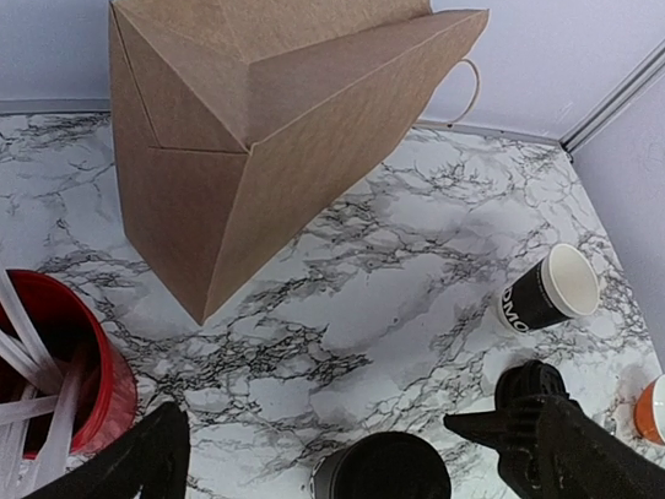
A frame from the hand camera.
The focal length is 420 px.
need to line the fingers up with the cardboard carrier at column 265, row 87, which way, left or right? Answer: left
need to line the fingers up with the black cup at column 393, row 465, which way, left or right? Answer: right
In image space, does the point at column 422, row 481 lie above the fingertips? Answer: No.
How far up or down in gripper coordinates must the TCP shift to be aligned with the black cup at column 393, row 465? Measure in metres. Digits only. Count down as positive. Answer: 0.165
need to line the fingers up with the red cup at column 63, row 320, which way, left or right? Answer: left
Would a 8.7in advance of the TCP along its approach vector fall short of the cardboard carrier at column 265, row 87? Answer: No.
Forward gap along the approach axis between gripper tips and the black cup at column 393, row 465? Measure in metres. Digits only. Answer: 0.086
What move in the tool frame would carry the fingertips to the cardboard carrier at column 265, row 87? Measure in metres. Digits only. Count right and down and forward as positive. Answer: (-0.046, -0.062, 0.138)
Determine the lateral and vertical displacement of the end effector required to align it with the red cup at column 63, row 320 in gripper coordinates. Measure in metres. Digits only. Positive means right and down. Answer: (-0.209, 0.080)
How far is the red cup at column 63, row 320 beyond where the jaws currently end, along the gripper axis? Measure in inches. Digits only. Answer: 4.7
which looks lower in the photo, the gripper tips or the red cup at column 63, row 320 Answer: The gripper tips.
